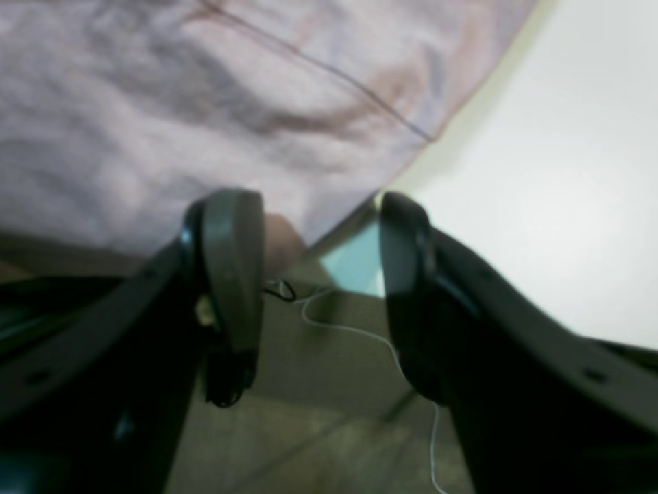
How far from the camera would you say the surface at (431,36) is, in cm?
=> Estimated at 11.5 centimeters.
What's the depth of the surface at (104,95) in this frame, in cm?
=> 12.3 centimeters, roughly.
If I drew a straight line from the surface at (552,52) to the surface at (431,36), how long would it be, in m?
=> It's about 0.038 meters.
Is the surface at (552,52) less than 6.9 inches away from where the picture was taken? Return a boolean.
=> True
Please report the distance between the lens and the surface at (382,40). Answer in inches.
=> The depth is 4.6 inches.
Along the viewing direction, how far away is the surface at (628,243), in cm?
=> It's roughly 12.7 centimeters from the lens.
